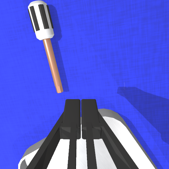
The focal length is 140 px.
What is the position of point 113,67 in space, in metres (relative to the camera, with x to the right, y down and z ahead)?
(0.039, -0.023, 0.190)

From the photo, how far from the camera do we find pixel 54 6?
170 mm

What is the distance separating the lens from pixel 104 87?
0.654ft

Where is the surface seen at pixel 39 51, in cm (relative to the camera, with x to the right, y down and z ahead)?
(-6.0, -4.5, 18.7)

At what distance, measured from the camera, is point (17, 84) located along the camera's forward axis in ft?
0.669

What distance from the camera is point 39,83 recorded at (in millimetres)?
202

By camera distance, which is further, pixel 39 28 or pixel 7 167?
pixel 7 167

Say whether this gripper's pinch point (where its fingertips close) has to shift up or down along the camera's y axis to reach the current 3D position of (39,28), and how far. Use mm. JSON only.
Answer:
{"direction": "up", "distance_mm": 79}

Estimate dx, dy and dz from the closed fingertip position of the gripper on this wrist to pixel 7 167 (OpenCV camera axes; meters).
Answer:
(-0.142, 0.141, 0.149)

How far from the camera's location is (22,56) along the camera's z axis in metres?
0.191

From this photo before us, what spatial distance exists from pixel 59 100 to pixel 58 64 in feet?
0.179

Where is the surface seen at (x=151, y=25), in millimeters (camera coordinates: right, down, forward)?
(81, -72, 172)

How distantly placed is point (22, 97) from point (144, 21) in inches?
7.74

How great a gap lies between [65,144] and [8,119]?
10.1cm

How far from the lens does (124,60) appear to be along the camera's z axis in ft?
0.611

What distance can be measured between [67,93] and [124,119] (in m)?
0.096

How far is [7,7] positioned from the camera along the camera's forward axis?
0.172 m

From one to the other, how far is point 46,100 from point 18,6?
0.424 ft

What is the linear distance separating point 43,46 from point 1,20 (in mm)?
61

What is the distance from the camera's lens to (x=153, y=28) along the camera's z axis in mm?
173

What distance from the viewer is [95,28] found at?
0.575ft
